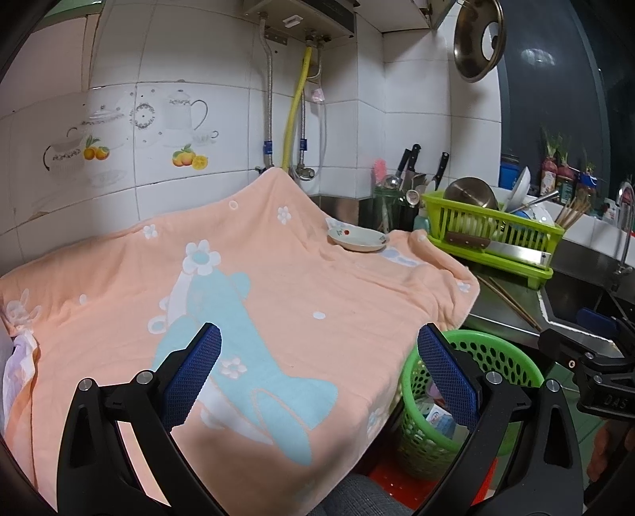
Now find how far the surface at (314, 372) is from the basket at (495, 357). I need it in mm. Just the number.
362

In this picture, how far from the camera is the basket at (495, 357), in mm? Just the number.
357

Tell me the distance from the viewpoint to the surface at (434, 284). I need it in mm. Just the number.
494

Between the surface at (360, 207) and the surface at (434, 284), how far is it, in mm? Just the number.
416

